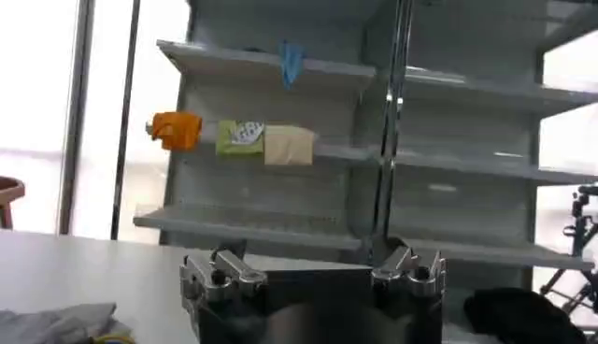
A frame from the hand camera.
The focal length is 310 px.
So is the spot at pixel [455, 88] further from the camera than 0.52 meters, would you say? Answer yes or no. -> yes
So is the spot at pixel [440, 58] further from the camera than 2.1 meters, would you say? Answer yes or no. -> no
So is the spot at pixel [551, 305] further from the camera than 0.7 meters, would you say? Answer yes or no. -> yes
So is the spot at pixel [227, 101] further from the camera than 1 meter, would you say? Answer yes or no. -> yes
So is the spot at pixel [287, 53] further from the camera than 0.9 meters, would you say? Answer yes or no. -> yes
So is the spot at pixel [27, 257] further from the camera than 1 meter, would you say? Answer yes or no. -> no
